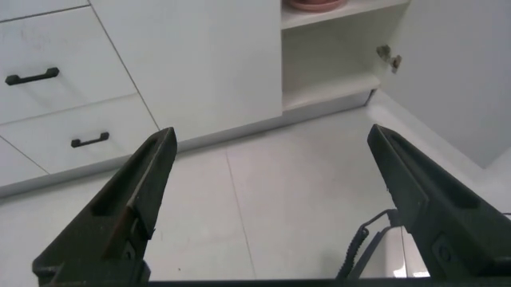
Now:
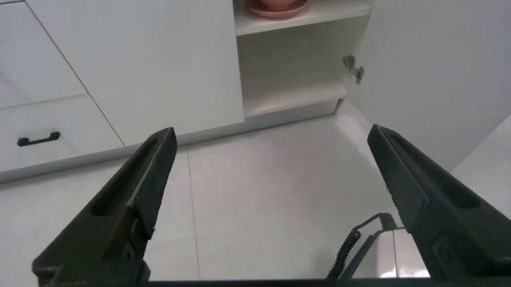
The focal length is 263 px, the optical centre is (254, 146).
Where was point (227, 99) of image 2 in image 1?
[267, 93]
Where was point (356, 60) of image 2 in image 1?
[391, 49]
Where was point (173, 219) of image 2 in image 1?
[220, 214]
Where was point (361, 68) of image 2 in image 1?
[398, 57]
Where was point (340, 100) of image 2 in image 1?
[372, 90]
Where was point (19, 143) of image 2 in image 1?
[72, 145]
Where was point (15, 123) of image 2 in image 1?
[70, 126]
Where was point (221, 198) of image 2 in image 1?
[264, 191]
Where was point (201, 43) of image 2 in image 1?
[248, 38]
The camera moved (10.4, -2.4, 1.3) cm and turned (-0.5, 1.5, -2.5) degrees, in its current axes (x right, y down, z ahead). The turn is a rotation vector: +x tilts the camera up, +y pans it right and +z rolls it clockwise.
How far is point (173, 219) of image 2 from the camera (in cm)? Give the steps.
In image 1: (220, 214)
Lens distortion: small
With the camera's turn undone = (220, 214) rotated by (0.5, -1.5, 2.5) degrees = (210, 210)
Shift in x = 210 - 173 = 37 px
Pixels from centre = 210 - 254 = -44 px
Depth = (focal length * move right - pixels from centre * move ahead) / shift = (263 * 10.4 - (-44) * 1.3) / 37 = (2735.2 - (-57.2)) / 37 = 2792.4 / 37 = 75.5 cm
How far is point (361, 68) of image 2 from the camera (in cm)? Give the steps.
In image 1: (398, 57)
Lens distortion: small
With the camera's turn undone = (398, 57) rotated by (0.5, -1.5, 2.5) degrees = (393, 62)
Shift in x = 393 - 361 = 32 px
Pixels from centre = 393 - 254 = 139 px
Depth = (focal length * move right - pixels from centre * move ahead) / shift = (263 * 10.4 - 139 * 1.3) / 32 = (2735.2 - 180.7) / 32 = 2554.5 / 32 = 79.8 cm
